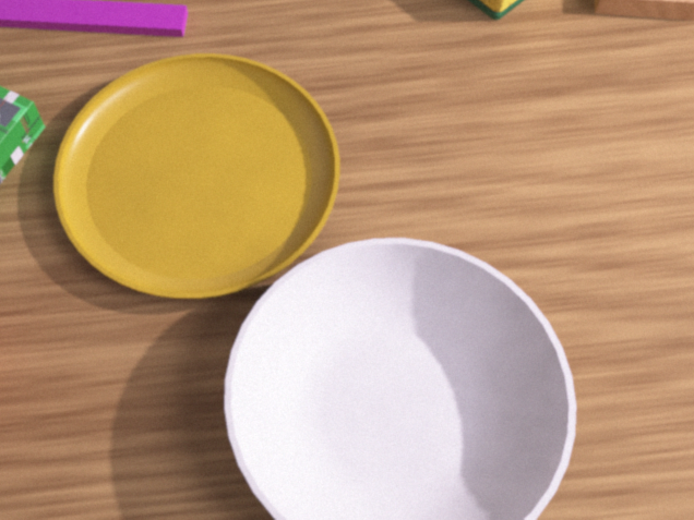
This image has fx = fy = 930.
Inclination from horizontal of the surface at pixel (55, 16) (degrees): 2°
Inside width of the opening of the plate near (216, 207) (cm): 14.7 cm
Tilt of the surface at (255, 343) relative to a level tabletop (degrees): 54°
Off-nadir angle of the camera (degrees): 26°
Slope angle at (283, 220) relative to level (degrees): 0°
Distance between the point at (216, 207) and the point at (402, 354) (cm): 12.6 cm
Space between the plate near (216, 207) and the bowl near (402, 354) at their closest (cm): 2.1 cm
